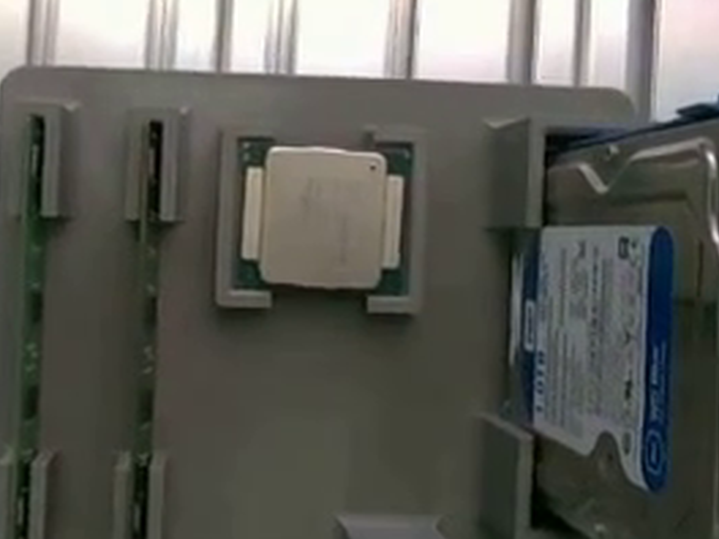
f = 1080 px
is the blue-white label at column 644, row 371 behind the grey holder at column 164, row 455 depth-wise No.
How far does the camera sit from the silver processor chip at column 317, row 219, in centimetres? Roughly 33.6 centimetres.
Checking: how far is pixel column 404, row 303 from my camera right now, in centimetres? Roughly 34.3 centimetres.
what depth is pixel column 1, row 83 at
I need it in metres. Roughly 0.339 metres.
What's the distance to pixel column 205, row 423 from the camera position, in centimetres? Roughly 34.6 centimetres.
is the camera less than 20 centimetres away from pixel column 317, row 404 No.
